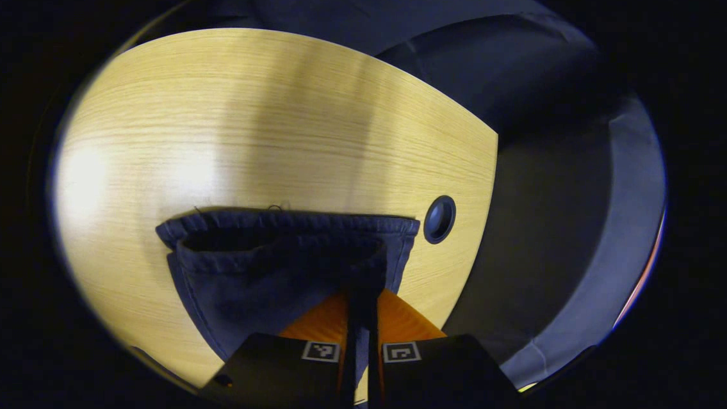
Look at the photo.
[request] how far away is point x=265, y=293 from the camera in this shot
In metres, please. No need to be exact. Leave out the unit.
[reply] 0.12
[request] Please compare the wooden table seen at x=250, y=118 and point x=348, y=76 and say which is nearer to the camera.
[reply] wooden table seen at x=250, y=118
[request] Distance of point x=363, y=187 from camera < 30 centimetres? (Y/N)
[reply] Y.
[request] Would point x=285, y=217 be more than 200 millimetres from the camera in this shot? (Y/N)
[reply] N.
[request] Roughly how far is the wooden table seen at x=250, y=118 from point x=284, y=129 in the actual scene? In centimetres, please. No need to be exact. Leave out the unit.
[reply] 3
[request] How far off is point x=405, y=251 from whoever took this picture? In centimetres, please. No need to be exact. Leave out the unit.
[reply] 20
